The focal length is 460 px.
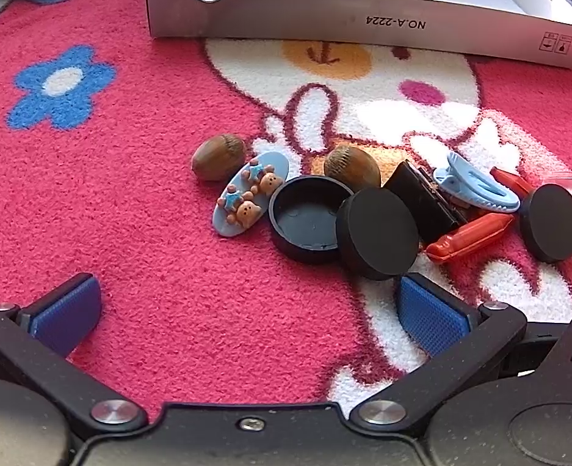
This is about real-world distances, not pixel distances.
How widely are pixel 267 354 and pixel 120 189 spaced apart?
0.091 metres

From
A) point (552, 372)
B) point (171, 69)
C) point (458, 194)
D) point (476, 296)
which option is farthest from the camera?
point (171, 69)

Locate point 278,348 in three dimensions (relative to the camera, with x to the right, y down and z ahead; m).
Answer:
(-0.002, 0.037, 0.142)

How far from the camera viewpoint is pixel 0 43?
0.797 ft

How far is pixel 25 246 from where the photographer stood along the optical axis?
0.514 ft

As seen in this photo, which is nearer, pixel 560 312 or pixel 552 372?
pixel 552 372

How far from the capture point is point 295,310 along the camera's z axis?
0.151 meters

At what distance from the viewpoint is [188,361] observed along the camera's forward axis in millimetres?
137

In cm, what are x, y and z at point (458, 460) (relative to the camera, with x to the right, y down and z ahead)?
(2.3, 3.1, 5.3)

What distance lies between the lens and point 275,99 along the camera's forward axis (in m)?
0.219

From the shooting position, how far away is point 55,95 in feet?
0.699

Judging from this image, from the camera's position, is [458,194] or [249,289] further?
[458,194]

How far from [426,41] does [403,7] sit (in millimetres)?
29

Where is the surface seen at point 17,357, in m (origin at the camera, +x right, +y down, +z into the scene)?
(-0.049, 0.025, 0.072)

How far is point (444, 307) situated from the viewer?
11.5 cm

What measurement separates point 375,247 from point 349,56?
141 mm

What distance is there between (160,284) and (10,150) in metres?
0.109

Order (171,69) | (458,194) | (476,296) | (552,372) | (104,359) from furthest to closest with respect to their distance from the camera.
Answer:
(171,69) → (458,194) → (476,296) → (104,359) → (552,372)

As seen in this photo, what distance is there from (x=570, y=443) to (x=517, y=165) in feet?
0.590

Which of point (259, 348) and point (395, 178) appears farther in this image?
point (395, 178)

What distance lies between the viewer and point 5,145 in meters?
0.188

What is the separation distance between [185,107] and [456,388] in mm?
185

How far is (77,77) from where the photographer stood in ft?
0.731
